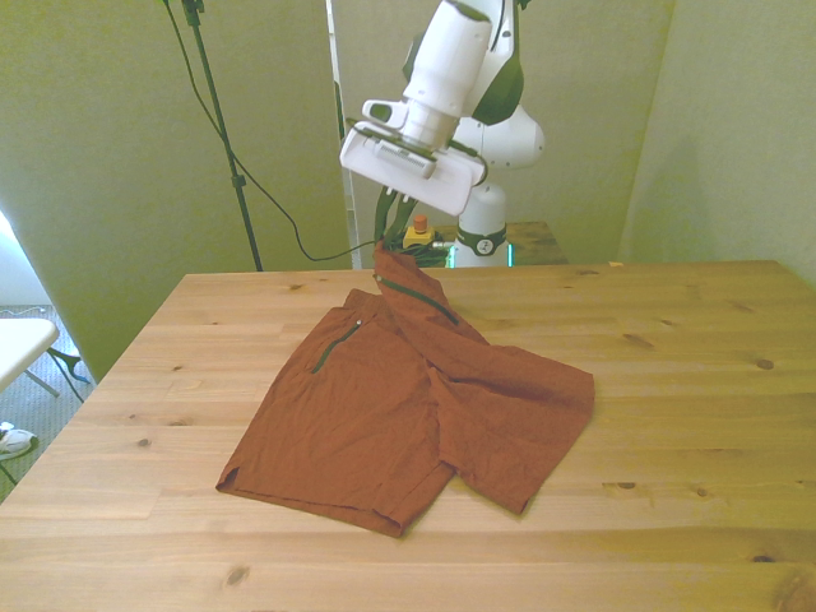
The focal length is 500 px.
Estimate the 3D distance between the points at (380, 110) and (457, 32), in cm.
13.8
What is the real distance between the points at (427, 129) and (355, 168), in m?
0.13
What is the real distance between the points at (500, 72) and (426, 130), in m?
0.16
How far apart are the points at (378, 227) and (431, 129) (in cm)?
17.2
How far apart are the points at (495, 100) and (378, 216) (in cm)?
24.1
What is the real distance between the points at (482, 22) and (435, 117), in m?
0.13
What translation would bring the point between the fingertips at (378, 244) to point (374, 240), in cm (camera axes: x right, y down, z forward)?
-0.5, -0.4, -1.3
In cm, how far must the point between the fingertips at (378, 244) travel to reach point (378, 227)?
3.2
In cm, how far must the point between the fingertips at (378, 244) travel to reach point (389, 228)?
3.8
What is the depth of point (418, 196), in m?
0.73
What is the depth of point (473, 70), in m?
0.66
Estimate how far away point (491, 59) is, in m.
0.73
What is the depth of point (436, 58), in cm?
64.0
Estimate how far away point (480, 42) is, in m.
0.64
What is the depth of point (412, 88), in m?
0.67
